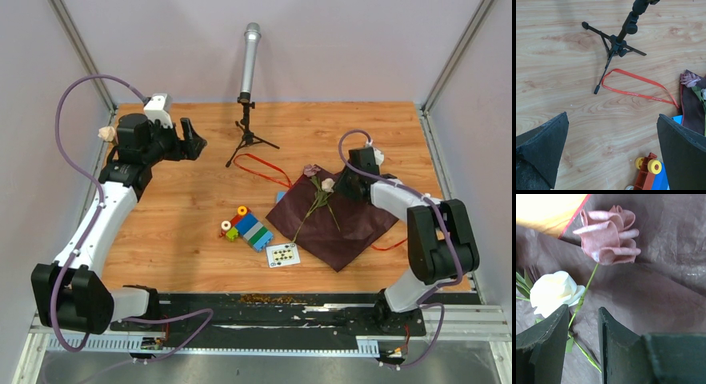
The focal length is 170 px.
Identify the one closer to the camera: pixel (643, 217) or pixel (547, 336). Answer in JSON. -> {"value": "pixel (547, 336)"}
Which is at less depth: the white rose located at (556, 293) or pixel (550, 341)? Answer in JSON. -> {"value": "pixel (550, 341)"}
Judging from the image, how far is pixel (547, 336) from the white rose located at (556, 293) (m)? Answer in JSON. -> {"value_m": 0.069}
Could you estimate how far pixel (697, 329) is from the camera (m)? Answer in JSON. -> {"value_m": 0.157}
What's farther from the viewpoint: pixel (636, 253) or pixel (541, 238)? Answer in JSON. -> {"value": "pixel (541, 238)"}
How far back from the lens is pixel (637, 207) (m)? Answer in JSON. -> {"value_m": 0.138}
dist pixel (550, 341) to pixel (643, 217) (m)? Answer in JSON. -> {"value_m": 0.115}
